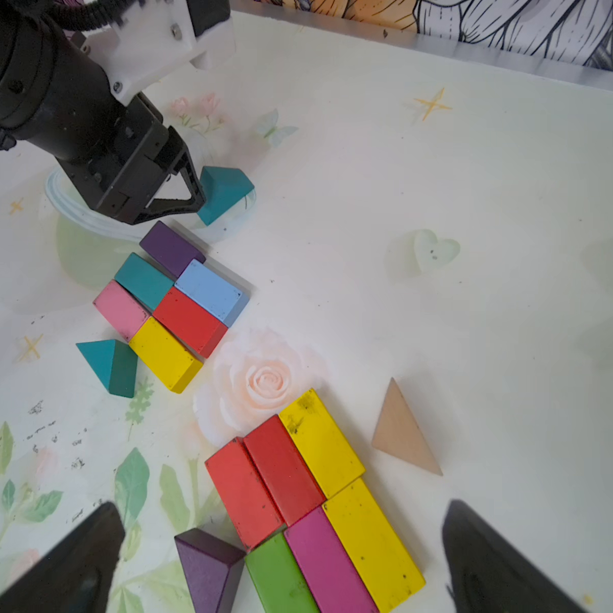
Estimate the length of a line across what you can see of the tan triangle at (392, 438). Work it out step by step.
Physical size: about 2.8 cm
Opposite edges: (375, 448), (418, 426)
Apparent size = sqrt((418 - 375)^2 + (448 - 426)^2) = 48 px
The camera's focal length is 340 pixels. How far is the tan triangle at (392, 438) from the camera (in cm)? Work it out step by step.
Distance = focal length * physical size / apparent size = 340 * 2.8 / 48 = 19.8 cm
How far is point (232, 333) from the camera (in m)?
0.280
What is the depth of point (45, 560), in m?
0.073
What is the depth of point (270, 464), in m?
0.227
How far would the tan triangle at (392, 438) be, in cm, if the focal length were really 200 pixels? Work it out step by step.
Distance = focal length * physical size / apparent size = 200 * 2.8 / 48 = 11.7 cm
